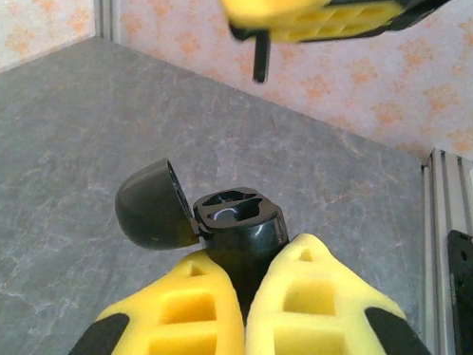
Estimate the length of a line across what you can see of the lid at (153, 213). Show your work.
Actual span ~ 2.0 cm
Edges: (136, 173), (169, 249)
Span in pixels = sqrt((169 - 136)**2 + (249 - 173)**2) = 83 px
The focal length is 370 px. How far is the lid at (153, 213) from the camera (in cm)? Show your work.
Distance from the camera = focal length * actual span / span in pixels = 370 * 2.0 / 83 = 8.9 cm
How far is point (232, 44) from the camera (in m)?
0.751
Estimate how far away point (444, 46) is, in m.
0.608
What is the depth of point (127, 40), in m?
0.845
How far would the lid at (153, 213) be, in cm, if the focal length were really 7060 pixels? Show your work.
Distance from the camera = focal length * actual span / span in pixels = 7060 * 2.0 / 83 = 170.1 cm
